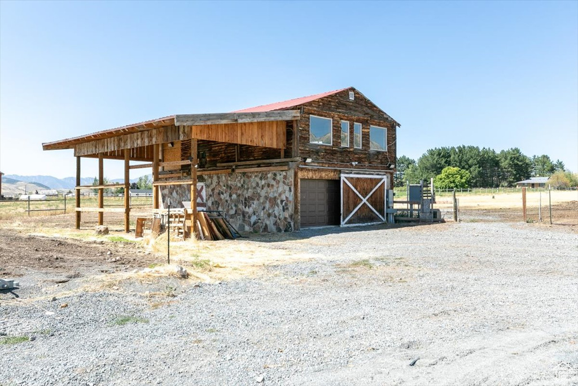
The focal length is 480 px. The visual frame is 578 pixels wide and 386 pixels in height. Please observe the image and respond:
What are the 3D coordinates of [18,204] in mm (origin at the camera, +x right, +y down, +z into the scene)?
(-28222, 1177, 49719)

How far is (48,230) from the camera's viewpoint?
18859 millimetres

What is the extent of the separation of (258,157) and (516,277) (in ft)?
41.4

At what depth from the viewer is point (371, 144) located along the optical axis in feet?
72.6

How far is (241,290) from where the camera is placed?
749cm

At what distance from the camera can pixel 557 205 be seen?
37.2 m

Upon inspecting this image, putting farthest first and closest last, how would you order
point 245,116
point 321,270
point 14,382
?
point 245,116, point 321,270, point 14,382

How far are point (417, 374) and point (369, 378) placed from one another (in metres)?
0.44

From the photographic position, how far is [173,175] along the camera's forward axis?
20.6 metres

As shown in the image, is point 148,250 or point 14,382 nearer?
point 14,382

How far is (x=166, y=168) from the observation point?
23.6 meters

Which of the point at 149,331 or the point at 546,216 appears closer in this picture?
the point at 149,331

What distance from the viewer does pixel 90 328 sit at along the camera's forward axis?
216 inches

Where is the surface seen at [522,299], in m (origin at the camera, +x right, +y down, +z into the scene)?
(3.36, 1.53, 6.85)

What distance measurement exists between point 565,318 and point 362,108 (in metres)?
16.5

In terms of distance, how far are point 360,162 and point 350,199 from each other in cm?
184

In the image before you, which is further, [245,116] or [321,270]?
[245,116]

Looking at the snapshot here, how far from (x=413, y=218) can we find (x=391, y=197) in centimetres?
154

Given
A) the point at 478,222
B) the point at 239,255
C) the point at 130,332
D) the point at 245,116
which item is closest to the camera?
the point at 130,332

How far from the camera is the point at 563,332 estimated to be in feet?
17.9

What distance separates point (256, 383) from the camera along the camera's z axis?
158 inches

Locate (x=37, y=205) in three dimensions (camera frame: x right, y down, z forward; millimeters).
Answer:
(-24870, 1228, 47156)

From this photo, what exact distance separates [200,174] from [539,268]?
50.0ft
